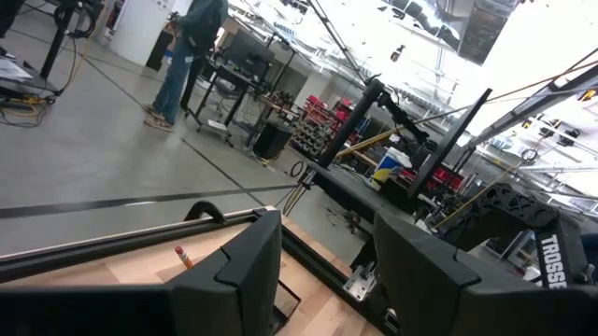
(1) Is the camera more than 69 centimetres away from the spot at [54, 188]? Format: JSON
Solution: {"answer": true}
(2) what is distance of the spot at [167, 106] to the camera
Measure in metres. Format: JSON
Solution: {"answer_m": 3.015}
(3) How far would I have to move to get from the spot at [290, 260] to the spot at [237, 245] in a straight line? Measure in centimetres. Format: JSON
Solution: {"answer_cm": 68.5}
